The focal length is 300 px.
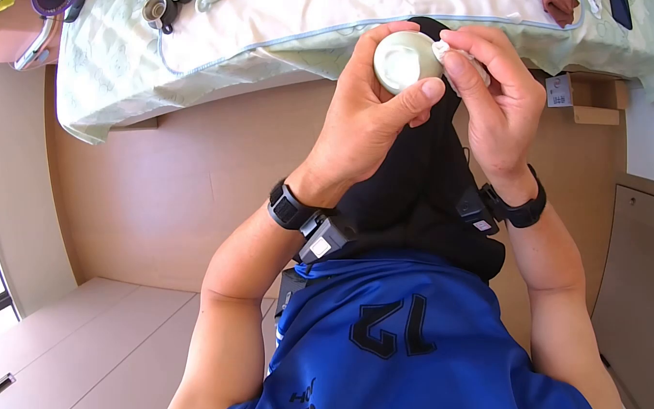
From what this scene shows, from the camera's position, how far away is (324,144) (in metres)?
0.252

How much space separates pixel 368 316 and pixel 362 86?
0.761ft

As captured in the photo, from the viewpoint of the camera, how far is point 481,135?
217mm

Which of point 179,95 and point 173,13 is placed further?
point 179,95

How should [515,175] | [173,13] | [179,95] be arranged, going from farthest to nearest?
[179,95]
[173,13]
[515,175]

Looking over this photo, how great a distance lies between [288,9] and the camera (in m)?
0.454

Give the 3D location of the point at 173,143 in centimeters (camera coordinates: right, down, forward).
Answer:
(-65.0, -25.4, 112.5)

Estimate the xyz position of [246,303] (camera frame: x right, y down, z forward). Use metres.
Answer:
(-0.100, 0.123, 0.347)

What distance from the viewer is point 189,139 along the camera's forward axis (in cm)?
110.5

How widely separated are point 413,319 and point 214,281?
0.803 feet

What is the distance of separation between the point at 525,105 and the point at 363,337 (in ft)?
0.854

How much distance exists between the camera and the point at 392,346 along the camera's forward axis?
28.5cm

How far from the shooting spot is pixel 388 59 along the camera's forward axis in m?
0.219

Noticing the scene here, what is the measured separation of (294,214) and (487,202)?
203 mm

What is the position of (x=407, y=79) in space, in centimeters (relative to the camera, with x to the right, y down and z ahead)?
(6.5, -10.0, 21.9)

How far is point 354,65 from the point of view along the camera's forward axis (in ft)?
0.767

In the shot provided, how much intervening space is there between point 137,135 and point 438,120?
1.308 meters

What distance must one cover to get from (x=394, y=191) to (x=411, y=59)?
0.783 ft

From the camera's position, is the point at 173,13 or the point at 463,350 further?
the point at 173,13

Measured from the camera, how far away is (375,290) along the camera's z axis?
0.354 m

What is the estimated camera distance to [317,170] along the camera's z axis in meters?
0.262

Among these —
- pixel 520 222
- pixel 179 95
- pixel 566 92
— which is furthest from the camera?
pixel 566 92
